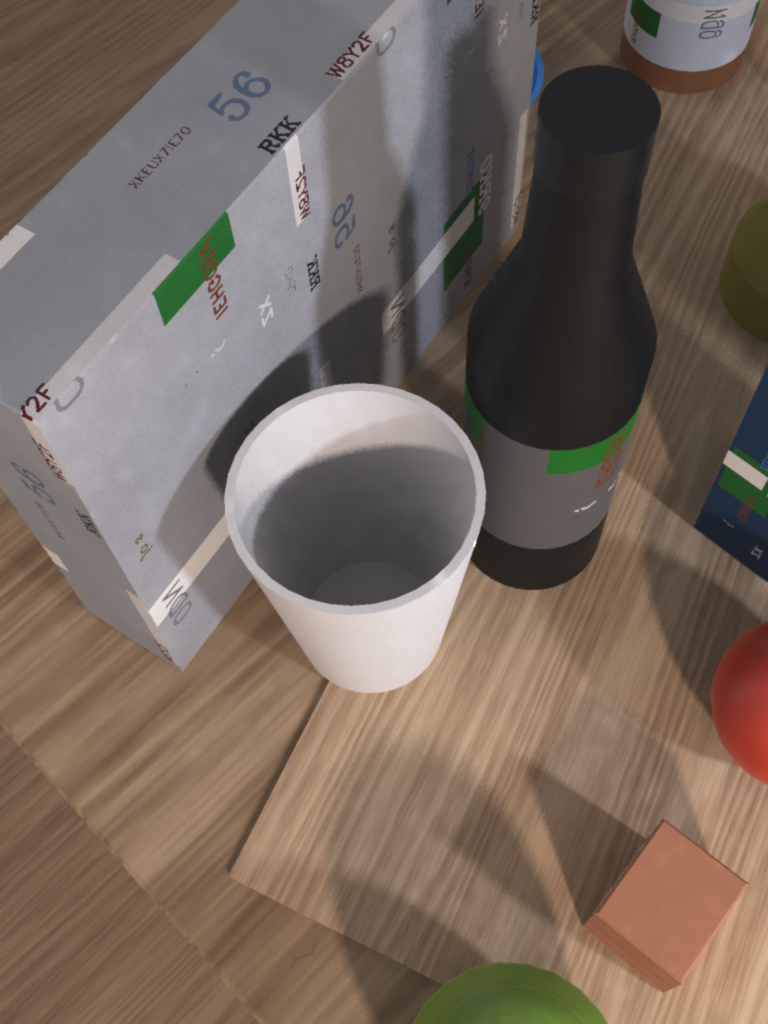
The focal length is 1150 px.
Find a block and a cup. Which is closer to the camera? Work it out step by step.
Block: pixel (666, 907), depth ≈ 38.2 cm
Cup: pixel (358, 527), depth ≈ 45.7 cm
Compare the depths: 38.2 < 45.7
Closer: block
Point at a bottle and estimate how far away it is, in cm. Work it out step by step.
Location: (564, 335)
Edge pixels: (476, 301), (654, 353)
Apparent size = √((654 - 476)² + (353 - 301)²) = 185 px
True size ≈ 5.7 cm
Distance from the camera = focal length · true size / apparent size = 1150 · 5.7 / 185 = 35.4 cm
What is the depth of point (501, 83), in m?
0.46
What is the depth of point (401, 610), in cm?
35.5
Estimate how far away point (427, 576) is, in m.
0.46
